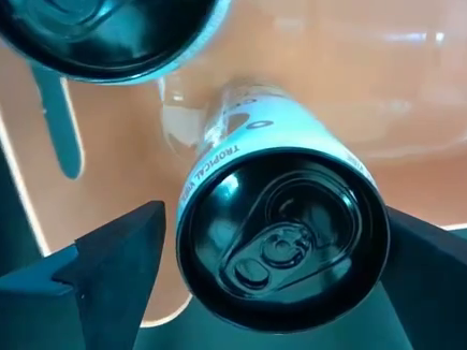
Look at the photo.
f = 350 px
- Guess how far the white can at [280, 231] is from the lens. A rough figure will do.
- Roughly 84 mm from the viewpoint.
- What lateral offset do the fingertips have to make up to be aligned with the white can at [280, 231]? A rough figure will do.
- Should be 1 mm right.
